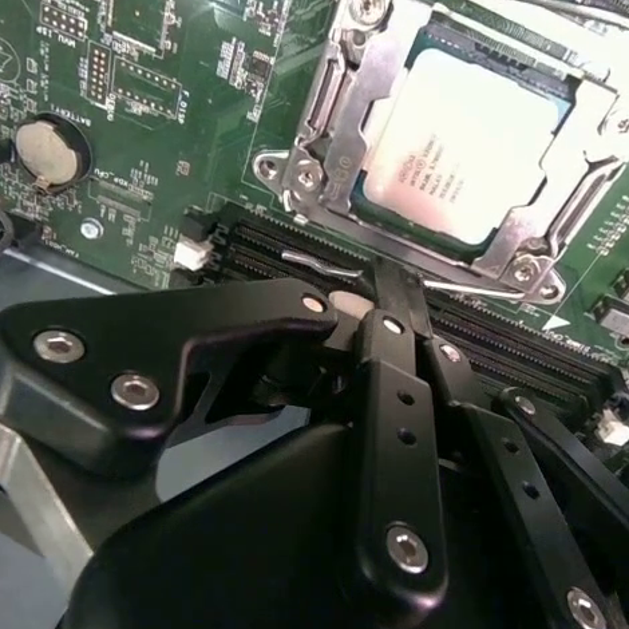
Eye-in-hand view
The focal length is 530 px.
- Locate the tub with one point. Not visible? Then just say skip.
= skip
- Depth reading at the cpu at (467, 146) in centimeters? Roughly is fine. Not visible? Then just say skip.
= 14
